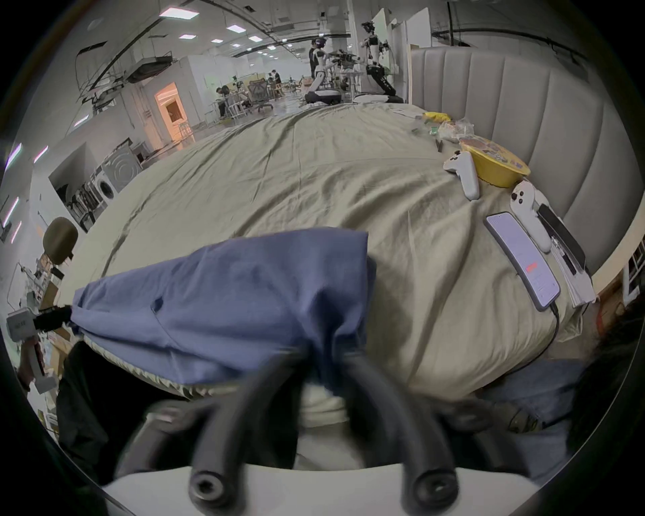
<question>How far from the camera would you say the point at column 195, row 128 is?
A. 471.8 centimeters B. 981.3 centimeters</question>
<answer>A</answer>
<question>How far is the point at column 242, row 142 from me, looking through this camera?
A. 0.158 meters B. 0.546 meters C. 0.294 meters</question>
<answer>B</answer>
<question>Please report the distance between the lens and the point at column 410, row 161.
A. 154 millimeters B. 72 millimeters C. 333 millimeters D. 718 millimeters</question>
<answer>C</answer>
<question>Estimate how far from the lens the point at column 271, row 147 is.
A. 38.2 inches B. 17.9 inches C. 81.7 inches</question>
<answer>B</answer>
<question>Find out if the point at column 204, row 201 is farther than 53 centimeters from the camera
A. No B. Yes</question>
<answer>A</answer>
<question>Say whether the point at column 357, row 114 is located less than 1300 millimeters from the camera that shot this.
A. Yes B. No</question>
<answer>A</answer>
